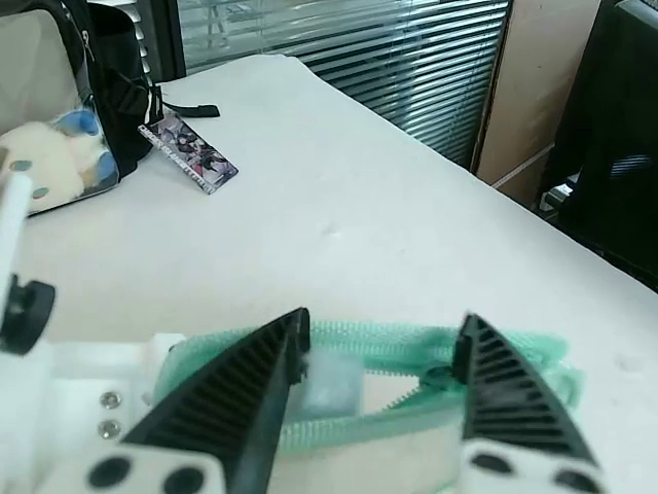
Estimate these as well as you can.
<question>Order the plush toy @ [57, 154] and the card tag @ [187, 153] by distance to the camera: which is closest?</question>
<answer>Closer: the plush toy</answer>
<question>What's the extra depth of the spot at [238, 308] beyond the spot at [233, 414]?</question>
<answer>The spot at [238, 308] sits 30.7 cm further back.</answer>
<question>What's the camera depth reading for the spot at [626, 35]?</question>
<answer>47.1 cm.</answer>
